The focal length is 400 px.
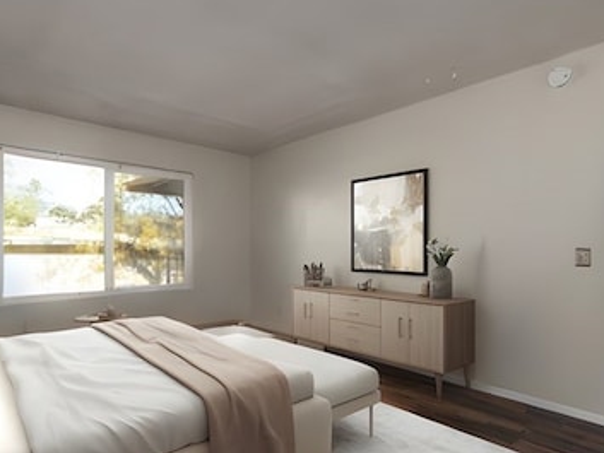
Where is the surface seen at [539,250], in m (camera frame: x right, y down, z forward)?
(1.86, 0.20, 2.99)

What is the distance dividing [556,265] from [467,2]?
193cm

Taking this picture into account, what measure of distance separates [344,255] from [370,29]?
2525 mm

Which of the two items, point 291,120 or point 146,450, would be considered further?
point 291,120

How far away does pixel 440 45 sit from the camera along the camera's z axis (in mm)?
2837

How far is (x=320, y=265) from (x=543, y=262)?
2488mm

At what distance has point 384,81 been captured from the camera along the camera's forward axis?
3.45 m

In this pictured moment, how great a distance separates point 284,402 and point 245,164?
4.60 meters

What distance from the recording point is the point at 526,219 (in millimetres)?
3088

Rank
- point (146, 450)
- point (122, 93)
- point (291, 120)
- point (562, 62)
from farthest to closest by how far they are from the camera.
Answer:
point (291, 120) → point (122, 93) → point (562, 62) → point (146, 450)

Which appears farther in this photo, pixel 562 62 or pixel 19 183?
pixel 19 183

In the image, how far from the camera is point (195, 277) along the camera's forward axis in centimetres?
546

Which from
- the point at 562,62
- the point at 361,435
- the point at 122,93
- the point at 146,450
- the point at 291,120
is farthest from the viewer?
the point at 291,120

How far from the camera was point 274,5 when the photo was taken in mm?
2445

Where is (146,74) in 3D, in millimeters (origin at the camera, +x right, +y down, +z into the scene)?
(-1222, -1190, 3421)

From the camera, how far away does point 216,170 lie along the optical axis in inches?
226

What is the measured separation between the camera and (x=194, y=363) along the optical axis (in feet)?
6.88

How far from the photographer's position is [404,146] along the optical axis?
403 centimetres

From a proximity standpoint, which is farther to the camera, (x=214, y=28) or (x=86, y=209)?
(x=86, y=209)

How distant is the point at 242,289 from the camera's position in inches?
234

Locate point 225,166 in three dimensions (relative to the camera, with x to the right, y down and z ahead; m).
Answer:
(-1.05, -0.81, 5.84)

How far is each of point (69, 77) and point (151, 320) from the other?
211cm

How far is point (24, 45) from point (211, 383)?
274 cm
